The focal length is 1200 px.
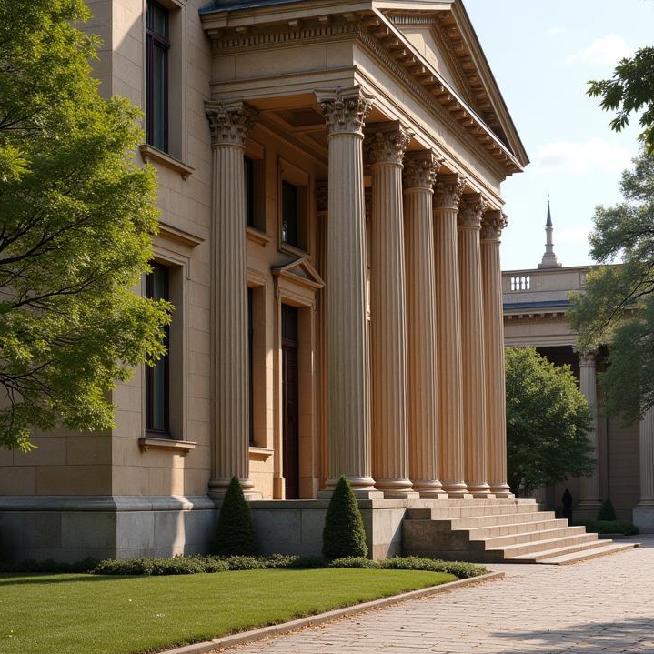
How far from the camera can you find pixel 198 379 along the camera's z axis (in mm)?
26191

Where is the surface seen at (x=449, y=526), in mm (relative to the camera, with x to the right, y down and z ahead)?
(2764, 4474, 27080)

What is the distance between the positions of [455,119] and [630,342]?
1569 centimetres

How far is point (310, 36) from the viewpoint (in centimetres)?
2698

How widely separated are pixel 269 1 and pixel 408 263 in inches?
330

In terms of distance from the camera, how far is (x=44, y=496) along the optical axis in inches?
896

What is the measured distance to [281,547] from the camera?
25.5m

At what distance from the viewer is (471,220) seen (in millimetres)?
37642

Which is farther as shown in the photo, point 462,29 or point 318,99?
point 462,29

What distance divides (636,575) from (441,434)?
10.2 m

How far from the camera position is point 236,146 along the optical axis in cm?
2741

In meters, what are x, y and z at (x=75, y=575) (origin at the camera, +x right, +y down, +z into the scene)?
(-4.32, 4.26, 21.00)

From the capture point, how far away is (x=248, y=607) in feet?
51.9

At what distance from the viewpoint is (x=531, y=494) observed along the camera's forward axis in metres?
59.6

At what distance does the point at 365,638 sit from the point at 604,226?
116 feet

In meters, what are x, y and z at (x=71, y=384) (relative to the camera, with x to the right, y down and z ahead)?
(-3.53, 0.79, 16.78)

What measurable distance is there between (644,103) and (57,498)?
12.9 metres

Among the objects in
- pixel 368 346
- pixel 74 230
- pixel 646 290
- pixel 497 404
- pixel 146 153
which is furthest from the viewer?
pixel 646 290

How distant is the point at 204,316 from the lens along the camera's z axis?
26615mm

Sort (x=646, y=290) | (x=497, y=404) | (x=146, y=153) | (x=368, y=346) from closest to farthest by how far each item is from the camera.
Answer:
(x=146, y=153), (x=368, y=346), (x=497, y=404), (x=646, y=290)

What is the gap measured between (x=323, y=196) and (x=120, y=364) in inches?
538

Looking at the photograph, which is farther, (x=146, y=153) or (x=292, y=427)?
(x=292, y=427)

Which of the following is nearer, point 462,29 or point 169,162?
point 169,162
